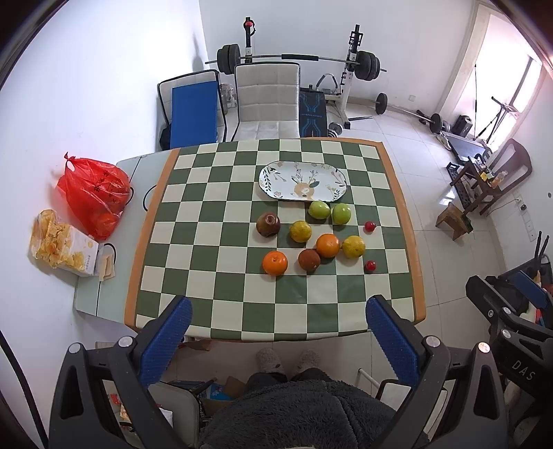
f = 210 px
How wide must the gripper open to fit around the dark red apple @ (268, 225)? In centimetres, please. 6.6
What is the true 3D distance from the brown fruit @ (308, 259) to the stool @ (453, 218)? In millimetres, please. 1507
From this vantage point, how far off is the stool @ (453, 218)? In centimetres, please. 124.1
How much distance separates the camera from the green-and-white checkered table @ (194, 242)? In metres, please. 0.576
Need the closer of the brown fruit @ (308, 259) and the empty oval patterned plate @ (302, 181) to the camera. brown fruit
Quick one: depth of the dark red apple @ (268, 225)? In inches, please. 21.2
